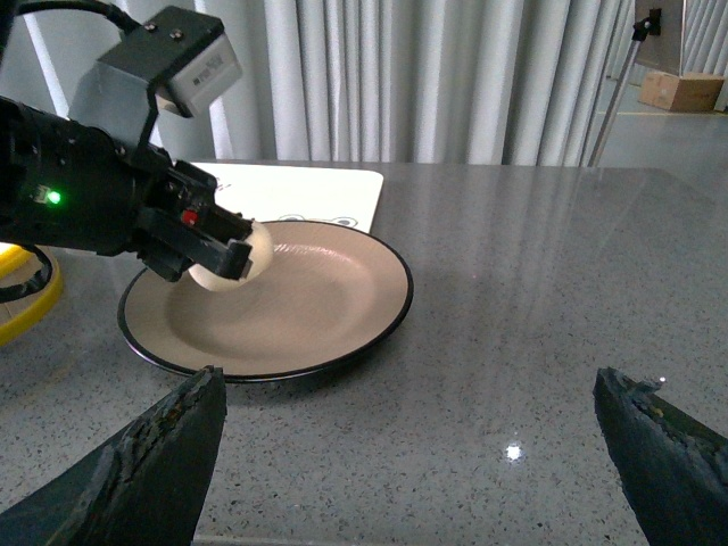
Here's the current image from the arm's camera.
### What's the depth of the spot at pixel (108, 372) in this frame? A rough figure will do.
Somewhere near 33 cm.

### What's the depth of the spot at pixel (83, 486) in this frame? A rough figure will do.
Somewhere near 6 cm.

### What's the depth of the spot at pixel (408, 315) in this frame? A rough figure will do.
Somewhere near 40 cm.

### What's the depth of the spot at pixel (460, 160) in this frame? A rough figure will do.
Somewhere near 81 cm.

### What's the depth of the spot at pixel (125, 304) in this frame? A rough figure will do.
Somewhere near 33 cm.

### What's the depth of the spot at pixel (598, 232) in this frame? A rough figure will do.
Somewhere near 55 cm.

